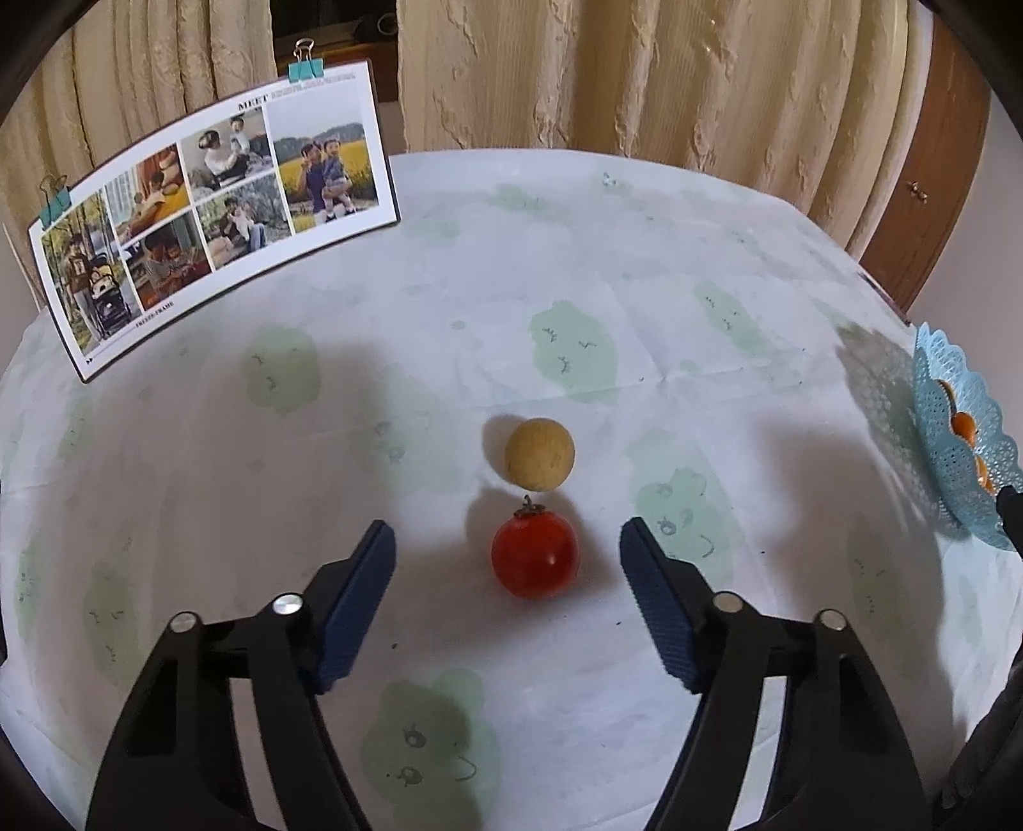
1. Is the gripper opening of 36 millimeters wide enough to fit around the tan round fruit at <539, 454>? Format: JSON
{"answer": true}
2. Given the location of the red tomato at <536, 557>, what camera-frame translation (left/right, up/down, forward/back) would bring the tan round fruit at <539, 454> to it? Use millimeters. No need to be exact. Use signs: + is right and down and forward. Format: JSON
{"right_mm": -2, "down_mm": 29, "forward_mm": -22}
